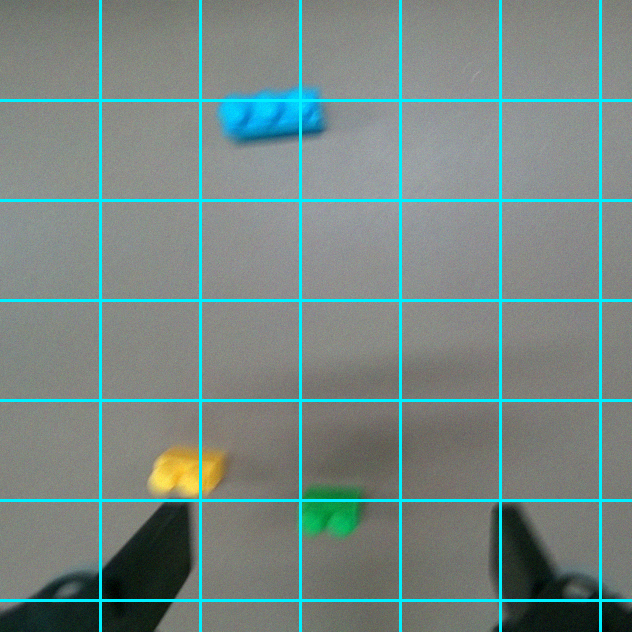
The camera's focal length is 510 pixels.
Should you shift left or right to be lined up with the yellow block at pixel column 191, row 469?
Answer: left
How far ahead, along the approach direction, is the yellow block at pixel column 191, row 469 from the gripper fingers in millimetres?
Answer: about 366 millimetres
